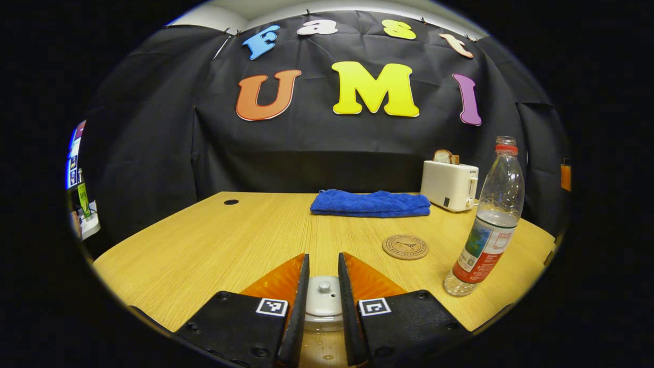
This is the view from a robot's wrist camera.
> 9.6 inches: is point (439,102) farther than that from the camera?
yes
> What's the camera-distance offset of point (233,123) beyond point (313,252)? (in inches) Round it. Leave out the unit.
14
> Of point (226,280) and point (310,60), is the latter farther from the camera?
yes
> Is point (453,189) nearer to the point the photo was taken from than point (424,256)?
no
